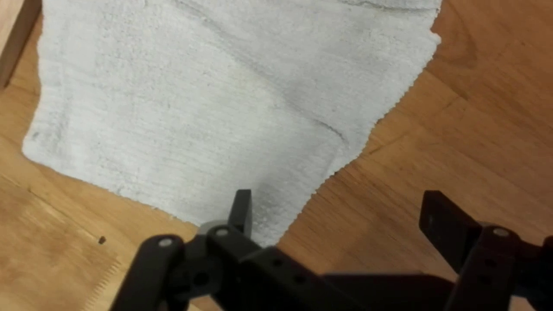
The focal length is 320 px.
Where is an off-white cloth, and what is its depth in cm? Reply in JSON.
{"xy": [214, 97], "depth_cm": 21.7}
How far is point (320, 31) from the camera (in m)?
0.209
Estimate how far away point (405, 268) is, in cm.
23.7
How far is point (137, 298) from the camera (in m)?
0.083
